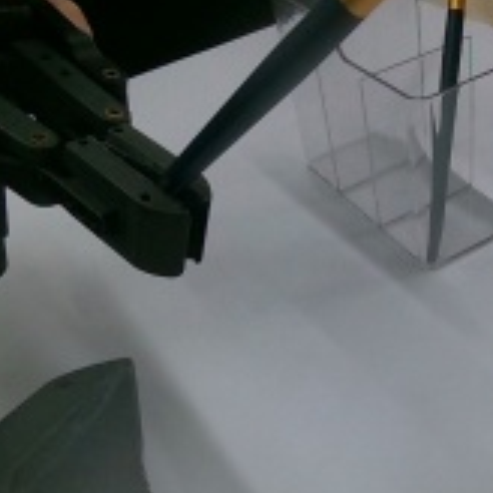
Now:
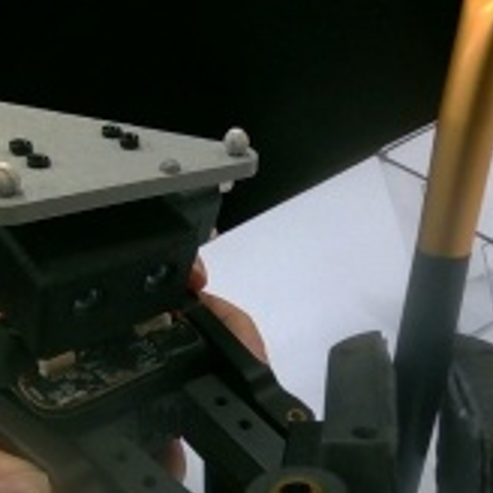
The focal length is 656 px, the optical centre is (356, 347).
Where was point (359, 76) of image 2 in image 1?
out of view
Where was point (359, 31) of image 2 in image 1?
out of view
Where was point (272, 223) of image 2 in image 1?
[165, 78]
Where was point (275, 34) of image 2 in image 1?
out of view
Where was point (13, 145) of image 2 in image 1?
out of view
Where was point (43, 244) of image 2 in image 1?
out of view
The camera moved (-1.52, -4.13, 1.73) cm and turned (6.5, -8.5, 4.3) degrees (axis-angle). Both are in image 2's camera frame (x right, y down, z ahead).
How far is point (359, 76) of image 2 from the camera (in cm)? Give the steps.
In image 1: out of view, so can't triangulate
Estimated depth ≈ 91.8 cm
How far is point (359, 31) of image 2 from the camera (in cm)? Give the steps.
In image 1: out of view, so can't triangulate
Estimated depth ≈ 88.7 cm
